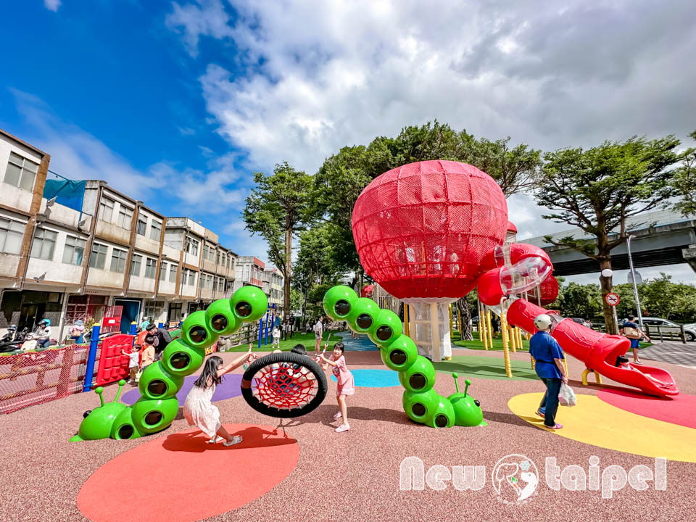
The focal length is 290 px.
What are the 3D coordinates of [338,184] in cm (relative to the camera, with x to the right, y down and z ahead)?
(-63, -533, 2031)

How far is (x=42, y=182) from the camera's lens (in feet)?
53.9

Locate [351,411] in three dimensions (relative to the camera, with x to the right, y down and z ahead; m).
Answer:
(0.09, 3.22, 6.23)

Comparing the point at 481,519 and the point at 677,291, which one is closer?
the point at 481,519

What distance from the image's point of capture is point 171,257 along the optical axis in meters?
27.3

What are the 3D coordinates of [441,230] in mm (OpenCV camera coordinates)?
(3148, -1041, 9844)

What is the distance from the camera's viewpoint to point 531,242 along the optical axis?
30.5 m

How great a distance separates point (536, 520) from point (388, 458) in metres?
1.82

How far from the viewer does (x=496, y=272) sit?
9461 millimetres

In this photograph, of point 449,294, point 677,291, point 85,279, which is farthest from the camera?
point 677,291

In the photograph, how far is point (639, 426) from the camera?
5.24m

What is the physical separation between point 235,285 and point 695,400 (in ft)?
152

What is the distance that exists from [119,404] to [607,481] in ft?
24.7

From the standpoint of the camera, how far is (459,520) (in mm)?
2844

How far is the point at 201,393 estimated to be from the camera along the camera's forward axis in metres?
4.37

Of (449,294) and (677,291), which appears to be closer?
(449,294)

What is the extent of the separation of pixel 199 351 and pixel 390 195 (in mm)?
7652

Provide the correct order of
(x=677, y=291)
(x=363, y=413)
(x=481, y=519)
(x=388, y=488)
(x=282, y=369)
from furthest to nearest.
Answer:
1. (x=677, y=291)
2. (x=363, y=413)
3. (x=282, y=369)
4. (x=388, y=488)
5. (x=481, y=519)

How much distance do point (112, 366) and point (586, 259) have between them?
43212 millimetres

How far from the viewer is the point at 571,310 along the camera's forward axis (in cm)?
4559

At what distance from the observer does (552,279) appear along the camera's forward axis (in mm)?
11523

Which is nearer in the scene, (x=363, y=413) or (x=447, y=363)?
(x=363, y=413)

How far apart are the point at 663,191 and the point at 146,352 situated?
27257 mm
